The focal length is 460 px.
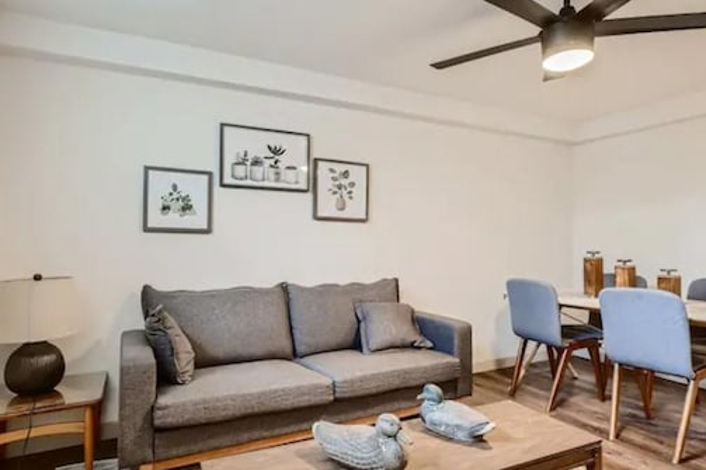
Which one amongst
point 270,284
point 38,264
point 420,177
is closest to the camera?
point 38,264

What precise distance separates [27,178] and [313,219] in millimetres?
1786

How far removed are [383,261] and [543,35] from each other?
2.05 metres

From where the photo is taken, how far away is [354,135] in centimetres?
367

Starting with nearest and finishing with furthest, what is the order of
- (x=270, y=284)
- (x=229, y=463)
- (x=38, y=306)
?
1. (x=229, y=463)
2. (x=38, y=306)
3. (x=270, y=284)

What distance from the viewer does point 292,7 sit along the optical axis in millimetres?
2463

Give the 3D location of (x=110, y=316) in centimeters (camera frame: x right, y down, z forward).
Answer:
(-147, 50, 276)

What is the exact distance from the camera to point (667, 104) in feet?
13.2

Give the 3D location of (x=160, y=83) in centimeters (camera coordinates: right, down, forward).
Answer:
(-123, -96, 297)

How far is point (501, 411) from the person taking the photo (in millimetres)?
2013

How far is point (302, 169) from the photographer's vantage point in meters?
3.42

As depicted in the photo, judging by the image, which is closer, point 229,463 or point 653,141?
point 229,463

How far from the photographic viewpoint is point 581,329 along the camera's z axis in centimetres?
352

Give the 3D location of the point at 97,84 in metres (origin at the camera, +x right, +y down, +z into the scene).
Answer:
(-1.54, -0.90, 2.80)

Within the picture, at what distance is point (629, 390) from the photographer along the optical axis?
366 centimetres

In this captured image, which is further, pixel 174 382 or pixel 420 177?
pixel 420 177

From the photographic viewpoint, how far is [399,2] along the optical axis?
2394 millimetres

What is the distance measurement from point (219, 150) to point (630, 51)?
9.01 feet

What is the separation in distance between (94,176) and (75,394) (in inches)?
50.5

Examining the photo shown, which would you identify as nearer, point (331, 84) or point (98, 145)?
point (98, 145)

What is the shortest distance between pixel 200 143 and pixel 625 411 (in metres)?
3.45

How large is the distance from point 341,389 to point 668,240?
3368mm

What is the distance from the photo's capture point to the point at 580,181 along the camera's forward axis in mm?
4835
